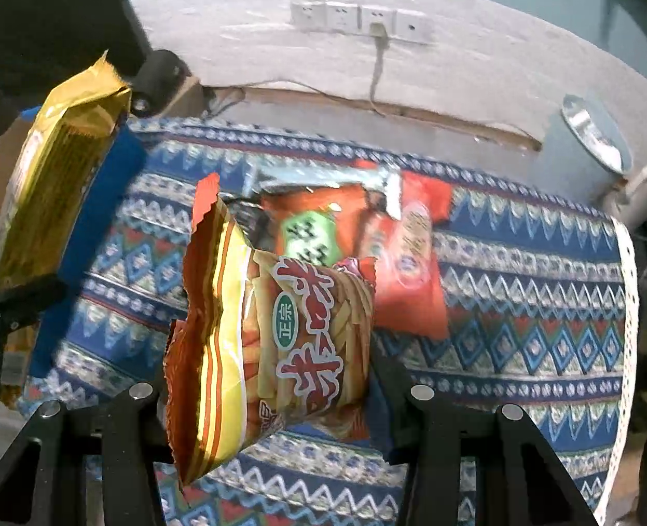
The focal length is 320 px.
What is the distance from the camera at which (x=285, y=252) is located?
0.765 feet

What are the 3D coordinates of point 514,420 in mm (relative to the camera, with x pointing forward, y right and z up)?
(67, 52, -42)

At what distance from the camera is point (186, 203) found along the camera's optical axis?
30.4cm

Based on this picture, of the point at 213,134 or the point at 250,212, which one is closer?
the point at 250,212

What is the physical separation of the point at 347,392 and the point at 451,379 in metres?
0.20

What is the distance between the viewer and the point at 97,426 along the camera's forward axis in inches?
2.31

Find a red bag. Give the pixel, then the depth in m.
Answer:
(414,263), 0.254 m

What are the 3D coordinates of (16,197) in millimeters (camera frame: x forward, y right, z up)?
(84, -126, 26)

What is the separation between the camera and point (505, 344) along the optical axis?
0.849 ft

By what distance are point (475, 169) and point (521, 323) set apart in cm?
16.3

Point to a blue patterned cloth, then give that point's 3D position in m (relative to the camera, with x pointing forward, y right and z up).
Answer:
(528,289), at (0.273, 0.207, -0.028)

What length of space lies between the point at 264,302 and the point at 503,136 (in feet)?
3.24

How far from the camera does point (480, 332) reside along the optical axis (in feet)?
0.87

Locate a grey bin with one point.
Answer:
(591, 144)

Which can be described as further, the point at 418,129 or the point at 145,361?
the point at 418,129

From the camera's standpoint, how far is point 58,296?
0.12m

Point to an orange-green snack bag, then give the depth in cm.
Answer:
(311, 232), 23.1 cm

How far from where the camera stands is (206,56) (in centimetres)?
78.2

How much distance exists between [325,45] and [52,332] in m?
0.85

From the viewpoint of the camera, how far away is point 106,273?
0.864ft

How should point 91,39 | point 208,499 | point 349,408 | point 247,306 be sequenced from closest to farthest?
point 247,306
point 349,408
point 208,499
point 91,39
